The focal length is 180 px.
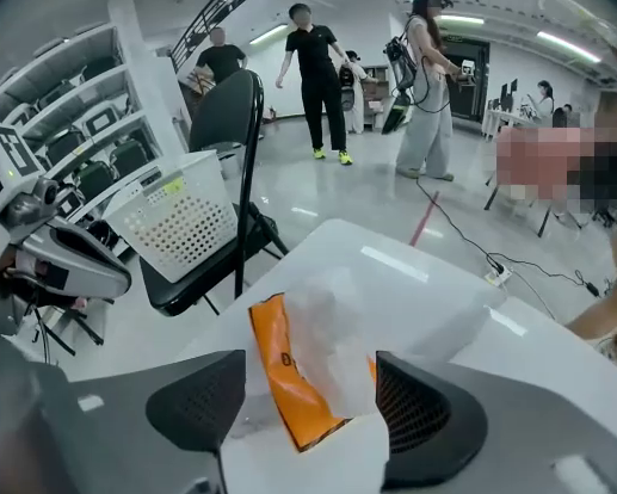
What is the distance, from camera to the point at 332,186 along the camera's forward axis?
1.502 m

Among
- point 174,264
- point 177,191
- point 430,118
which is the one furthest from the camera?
point 430,118

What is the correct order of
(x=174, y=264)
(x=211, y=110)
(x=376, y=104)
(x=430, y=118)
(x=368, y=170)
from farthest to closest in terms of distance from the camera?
(x=376, y=104) → (x=368, y=170) → (x=430, y=118) → (x=211, y=110) → (x=174, y=264)

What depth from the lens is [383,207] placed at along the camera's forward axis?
3.872ft

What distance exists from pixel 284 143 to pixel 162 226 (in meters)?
3.205

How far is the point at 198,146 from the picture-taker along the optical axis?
0.528 metres

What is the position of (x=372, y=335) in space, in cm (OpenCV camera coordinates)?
(8.5, 11.5, 21.1)

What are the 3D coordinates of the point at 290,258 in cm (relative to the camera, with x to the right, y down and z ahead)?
(-3.3, 2.1, 33.3)

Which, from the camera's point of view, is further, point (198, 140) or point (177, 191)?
point (198, 140)

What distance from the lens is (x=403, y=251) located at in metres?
0.305

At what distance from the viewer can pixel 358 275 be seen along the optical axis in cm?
28.4

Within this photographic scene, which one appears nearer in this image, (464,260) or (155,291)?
(155,291)

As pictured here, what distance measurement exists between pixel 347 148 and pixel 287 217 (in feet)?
5.645

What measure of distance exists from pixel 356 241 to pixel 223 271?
1.032 ft

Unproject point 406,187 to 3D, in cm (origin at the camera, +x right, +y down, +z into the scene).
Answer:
(79.3, -49.1, 134.9)

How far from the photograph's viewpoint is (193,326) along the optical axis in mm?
714

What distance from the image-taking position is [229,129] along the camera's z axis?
0.384m

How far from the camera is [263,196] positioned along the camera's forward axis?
1.579 meters

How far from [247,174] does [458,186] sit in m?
1.763

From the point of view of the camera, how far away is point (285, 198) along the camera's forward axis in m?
1.475

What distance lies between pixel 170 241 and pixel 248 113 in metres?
0.300

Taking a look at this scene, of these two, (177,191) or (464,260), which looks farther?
(464,260)

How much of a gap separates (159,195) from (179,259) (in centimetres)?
14.7
